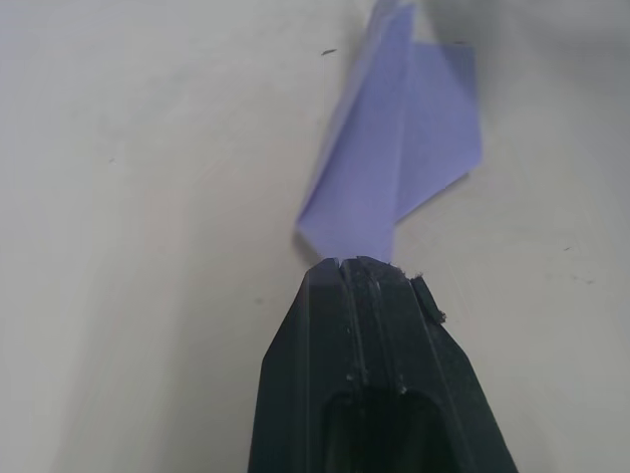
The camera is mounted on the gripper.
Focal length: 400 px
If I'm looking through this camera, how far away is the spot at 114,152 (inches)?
Around 5.7 inches
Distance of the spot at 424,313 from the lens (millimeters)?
Around 68 millimeters
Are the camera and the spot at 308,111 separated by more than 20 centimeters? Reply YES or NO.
NO
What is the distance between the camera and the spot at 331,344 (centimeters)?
Around 6.1 centimeters
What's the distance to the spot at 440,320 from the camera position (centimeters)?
Around 6.8 centimeters
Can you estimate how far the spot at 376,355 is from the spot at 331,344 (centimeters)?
Around 0.7 centimeters
